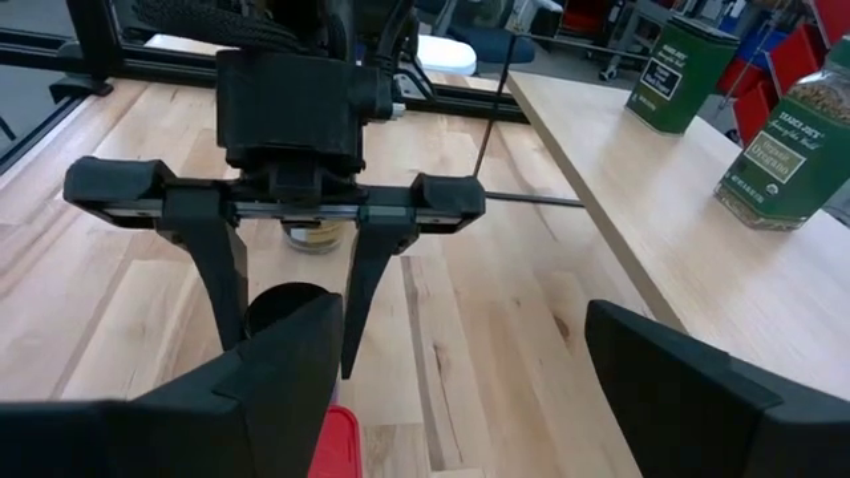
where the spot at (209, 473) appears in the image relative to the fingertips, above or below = Below
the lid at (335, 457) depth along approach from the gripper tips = 0.045 m
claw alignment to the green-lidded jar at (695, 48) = 0.200 m right; 0.082 m up
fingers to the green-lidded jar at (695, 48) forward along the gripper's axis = 0.272 m
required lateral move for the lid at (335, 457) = Left
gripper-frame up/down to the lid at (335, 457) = 0.096 m down
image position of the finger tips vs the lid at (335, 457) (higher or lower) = Higher
